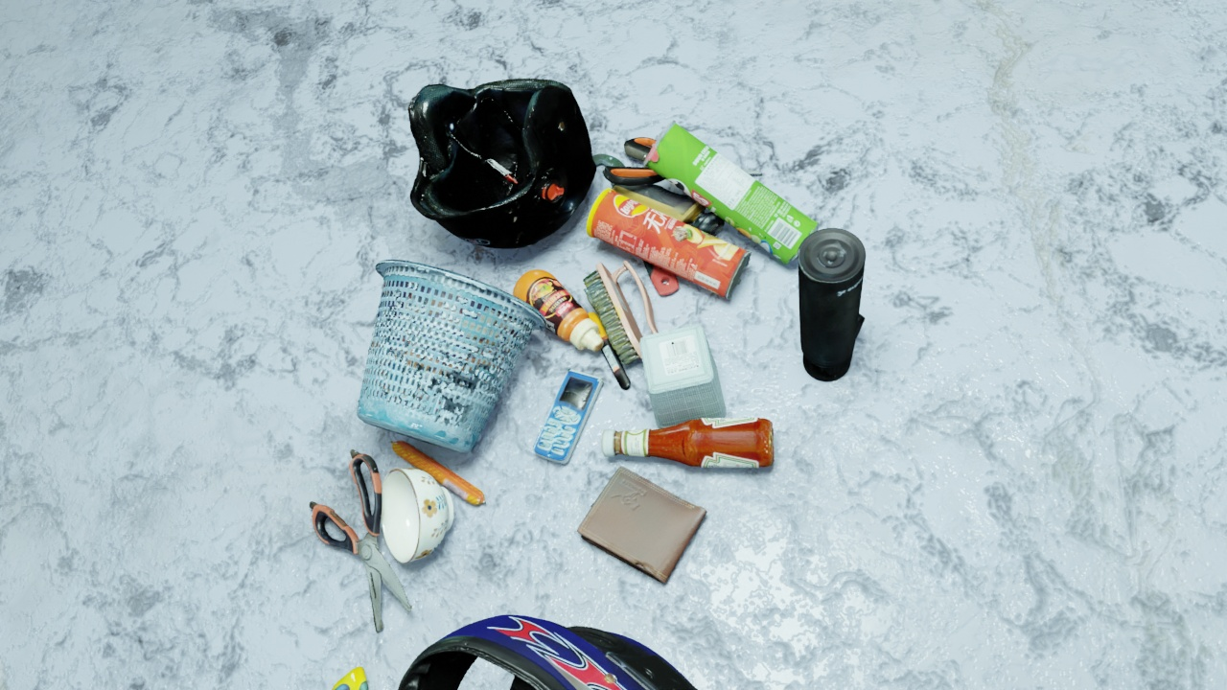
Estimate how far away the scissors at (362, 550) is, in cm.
108.5
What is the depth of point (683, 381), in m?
1.026
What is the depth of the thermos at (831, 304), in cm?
100.1
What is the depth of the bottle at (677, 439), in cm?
105.9
